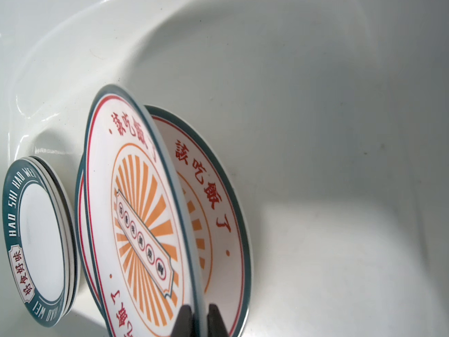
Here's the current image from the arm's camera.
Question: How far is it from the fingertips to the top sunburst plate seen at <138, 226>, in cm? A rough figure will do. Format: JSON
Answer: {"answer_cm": 7}

